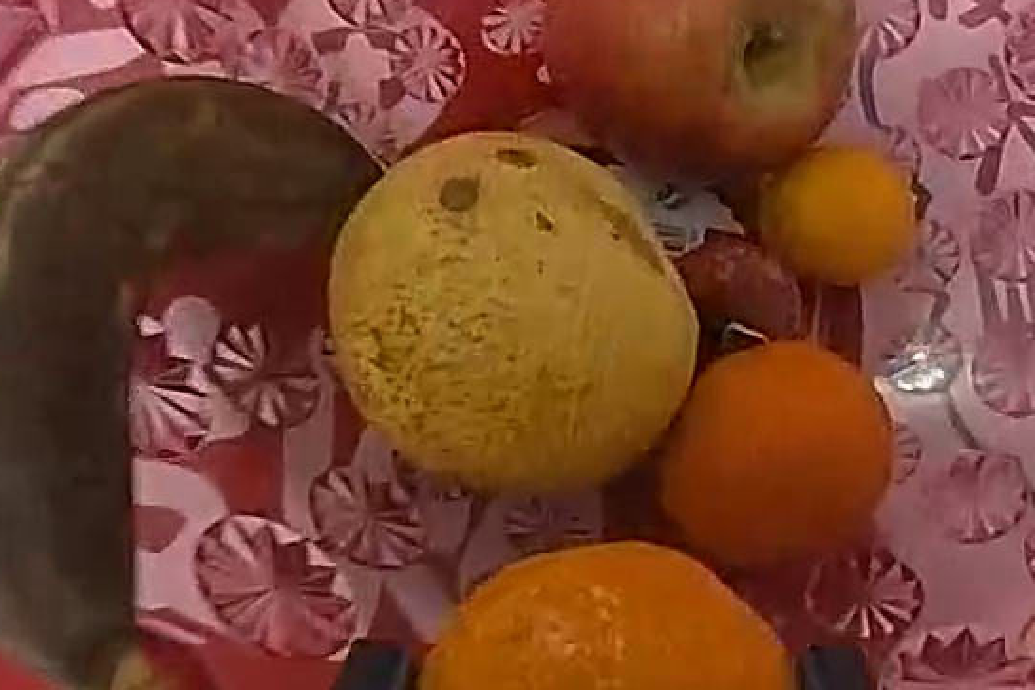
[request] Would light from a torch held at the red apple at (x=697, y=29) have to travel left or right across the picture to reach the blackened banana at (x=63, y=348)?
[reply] left
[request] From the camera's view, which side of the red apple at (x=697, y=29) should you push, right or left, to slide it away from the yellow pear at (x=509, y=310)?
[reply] left
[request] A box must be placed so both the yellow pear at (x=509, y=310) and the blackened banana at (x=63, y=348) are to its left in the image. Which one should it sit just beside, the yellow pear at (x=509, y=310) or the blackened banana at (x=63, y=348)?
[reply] the yellow pear
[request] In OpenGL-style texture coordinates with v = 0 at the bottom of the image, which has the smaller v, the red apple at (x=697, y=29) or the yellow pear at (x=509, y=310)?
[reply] the yellow pear
